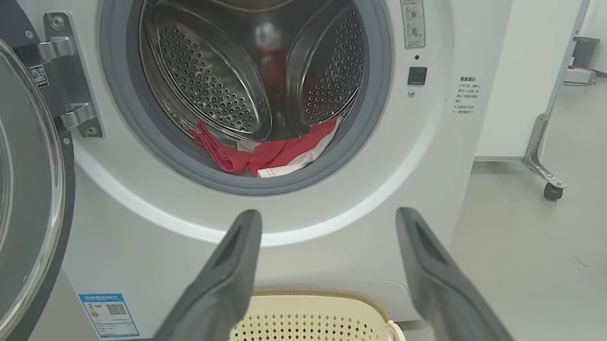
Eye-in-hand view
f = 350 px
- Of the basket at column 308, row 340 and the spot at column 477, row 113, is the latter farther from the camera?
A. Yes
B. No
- B
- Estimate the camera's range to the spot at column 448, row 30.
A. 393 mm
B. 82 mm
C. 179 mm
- A
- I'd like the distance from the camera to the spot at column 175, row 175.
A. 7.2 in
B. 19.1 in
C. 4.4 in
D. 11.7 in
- B
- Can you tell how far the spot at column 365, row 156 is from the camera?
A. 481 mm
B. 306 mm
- A
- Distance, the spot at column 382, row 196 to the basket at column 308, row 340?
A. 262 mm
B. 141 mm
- A
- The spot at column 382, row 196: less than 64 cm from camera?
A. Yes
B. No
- A
